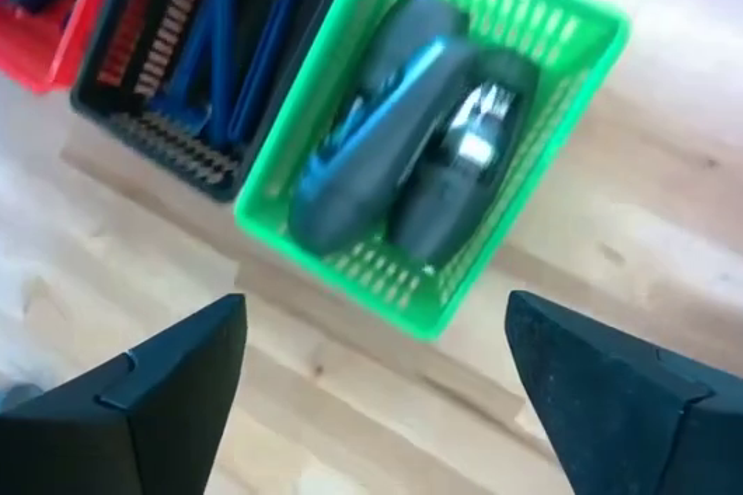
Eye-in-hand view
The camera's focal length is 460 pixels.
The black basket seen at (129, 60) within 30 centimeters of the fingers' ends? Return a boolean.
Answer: True
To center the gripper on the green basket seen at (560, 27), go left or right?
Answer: Right.
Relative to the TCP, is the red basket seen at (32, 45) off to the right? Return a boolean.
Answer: False
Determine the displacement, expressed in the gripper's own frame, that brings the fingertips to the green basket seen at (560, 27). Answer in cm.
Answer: 8.0 centimeters to the right / 7.3 centimeters up / 11.5 centimeters forward.
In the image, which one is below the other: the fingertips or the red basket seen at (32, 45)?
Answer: The fingertips.
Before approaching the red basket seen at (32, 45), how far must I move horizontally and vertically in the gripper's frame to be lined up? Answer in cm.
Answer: 20.5 centimeters to the left / 7.1 centimeters up.
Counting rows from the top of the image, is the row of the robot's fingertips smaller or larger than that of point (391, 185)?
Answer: Larger.
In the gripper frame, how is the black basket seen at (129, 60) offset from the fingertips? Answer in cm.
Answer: 13.2 centimeters to the left / 6.1 centimeters up / 17.8 centimeters forward.
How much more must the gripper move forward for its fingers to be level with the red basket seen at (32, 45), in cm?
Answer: 20.9 centimeters.
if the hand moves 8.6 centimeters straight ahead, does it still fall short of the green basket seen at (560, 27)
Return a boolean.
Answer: True
